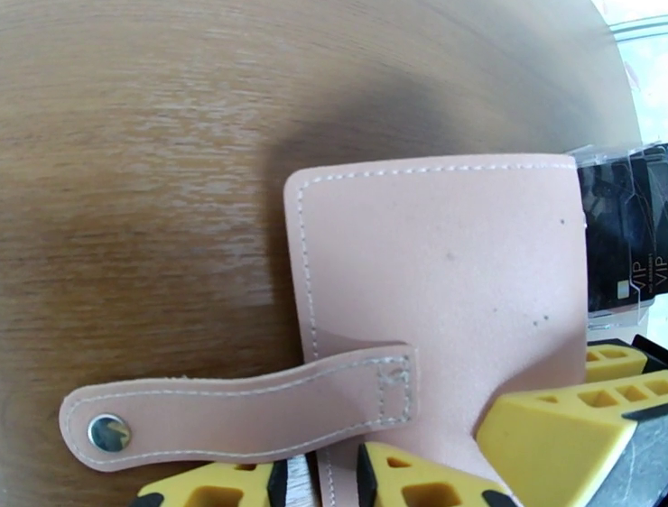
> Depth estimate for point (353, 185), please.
Point (353, 185) has a depth from the camera of 82 millimeters.
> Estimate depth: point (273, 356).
The distance between the camera and point (273, 356) comes out to 87 millimeters.
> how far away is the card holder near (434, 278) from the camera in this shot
Relative to the camera, the card holder near (434, 278) sits at a depth of 84 millimeters.
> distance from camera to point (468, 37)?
From the viewpoint of this photo, point (468, 37) is 130 millimeters away.
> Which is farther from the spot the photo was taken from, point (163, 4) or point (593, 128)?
Between point (163, 4) and point (593, 128), the greater distance from the camera belongs to point (593, 128).
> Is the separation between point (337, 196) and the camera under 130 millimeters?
Yep.
